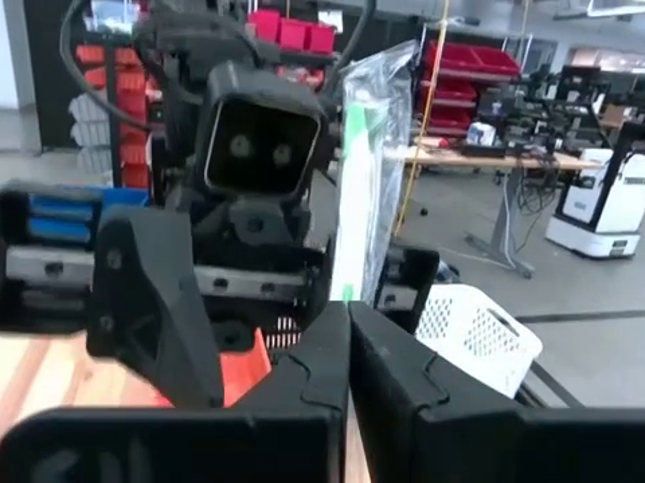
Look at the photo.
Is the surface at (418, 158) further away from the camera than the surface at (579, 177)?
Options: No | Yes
No
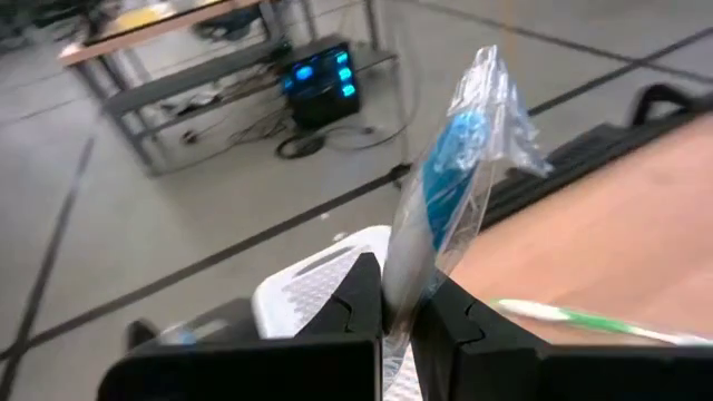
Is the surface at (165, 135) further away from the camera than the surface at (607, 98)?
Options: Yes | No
Yes
